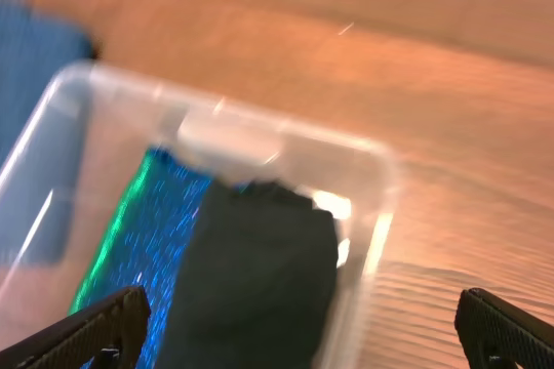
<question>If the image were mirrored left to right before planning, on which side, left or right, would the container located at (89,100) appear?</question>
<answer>right</answer>
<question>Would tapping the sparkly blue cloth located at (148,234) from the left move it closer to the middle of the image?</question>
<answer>yes</answer>
